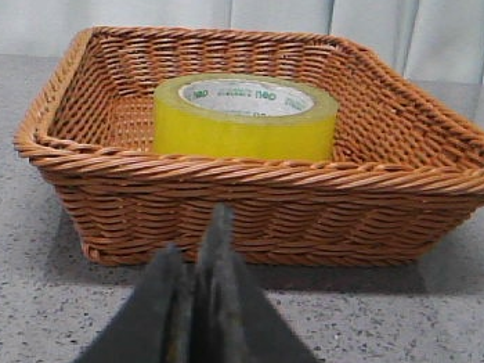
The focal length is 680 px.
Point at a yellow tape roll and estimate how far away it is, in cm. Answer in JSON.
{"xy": [244, 117], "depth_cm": 36.9}
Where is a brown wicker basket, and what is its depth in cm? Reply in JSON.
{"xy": [174, 197], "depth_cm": 30.2}
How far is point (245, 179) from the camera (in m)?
0.291
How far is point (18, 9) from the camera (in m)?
0.762
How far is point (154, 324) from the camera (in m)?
0.089
